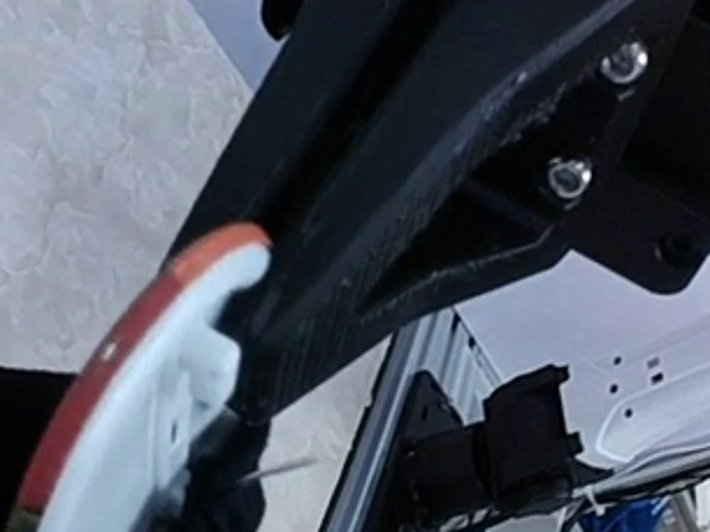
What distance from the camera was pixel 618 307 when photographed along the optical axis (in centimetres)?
73.1

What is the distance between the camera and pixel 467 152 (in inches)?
3.11

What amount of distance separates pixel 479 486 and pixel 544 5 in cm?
48.8

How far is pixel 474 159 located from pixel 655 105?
54 millimetres

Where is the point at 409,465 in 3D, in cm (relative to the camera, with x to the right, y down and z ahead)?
(4.0, 14.1, 56.4)

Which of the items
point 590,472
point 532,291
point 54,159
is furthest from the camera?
point 532,291

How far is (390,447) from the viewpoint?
570 millimetres

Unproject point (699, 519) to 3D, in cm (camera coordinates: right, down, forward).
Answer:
(59.2, 43.0, 126.1)

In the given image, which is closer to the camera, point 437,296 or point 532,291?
point 437,296

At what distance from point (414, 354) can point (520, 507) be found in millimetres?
180

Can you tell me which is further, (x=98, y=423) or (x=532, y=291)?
(x=532, y=291)

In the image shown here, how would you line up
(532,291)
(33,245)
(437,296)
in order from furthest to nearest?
1. (532,291)
2. (33,245)
3. (437,296)

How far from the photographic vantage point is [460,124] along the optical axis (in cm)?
7.7

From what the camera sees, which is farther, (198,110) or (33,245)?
(198,110)

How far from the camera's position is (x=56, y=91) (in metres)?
0.425

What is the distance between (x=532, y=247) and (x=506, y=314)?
65.5 centimetres

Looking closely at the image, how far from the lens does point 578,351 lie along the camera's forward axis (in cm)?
76.2

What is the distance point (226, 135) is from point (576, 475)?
1.069 feet

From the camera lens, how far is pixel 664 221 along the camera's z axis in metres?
0.126

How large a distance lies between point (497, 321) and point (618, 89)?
0.677 m

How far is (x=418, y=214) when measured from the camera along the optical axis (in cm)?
7.8

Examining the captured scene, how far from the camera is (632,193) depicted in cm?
12.5

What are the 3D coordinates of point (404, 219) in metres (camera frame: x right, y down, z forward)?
(0.005, -0.004, 0.076)
